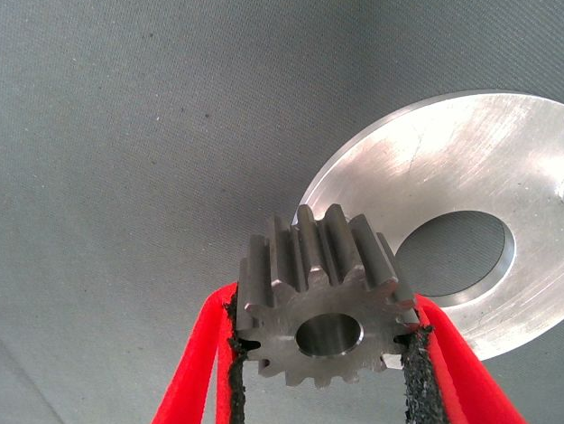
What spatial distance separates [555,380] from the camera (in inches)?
7.36

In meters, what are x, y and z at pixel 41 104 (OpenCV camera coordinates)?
(-0.083, -0.037, 0.120)

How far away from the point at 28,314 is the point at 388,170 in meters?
0.18

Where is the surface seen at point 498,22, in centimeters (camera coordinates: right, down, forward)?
(6.7, -5.9, 10.7)

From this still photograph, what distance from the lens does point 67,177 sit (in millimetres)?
133

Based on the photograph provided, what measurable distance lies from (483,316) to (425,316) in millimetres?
105

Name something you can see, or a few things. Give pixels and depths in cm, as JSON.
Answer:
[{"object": "disc", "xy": [441, 164], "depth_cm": 12.3}]

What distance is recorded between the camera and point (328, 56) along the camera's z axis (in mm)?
112

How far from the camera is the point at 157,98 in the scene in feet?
0.39

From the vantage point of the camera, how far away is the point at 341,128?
123mm

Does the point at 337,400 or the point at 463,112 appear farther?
the point at 337,400

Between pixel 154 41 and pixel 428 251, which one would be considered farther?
pixel 428 251

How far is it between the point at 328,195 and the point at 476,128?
0.179 ft

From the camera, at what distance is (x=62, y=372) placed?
0.19 m

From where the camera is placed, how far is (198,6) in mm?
106

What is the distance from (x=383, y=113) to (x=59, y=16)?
0.11 metres

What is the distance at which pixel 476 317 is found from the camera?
15.9 cm

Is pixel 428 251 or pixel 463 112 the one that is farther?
pixel 428 251
